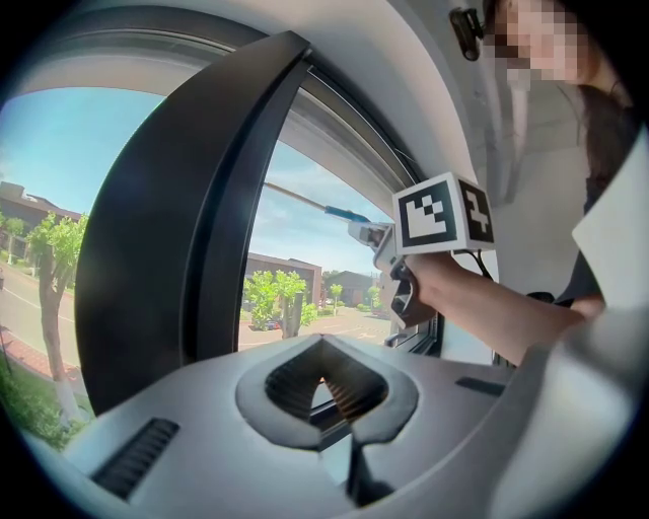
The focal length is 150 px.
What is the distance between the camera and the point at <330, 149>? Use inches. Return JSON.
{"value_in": 20}
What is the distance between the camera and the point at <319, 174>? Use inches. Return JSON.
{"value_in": 19}
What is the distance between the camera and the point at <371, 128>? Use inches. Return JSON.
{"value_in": 15}
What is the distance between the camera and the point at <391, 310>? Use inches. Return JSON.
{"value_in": 7}
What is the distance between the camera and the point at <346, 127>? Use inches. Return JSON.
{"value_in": 17}
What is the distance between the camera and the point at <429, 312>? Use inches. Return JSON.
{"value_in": 7}
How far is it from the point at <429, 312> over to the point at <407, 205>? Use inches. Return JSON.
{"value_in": 5}
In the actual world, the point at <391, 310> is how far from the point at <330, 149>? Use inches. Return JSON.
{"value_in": 23}
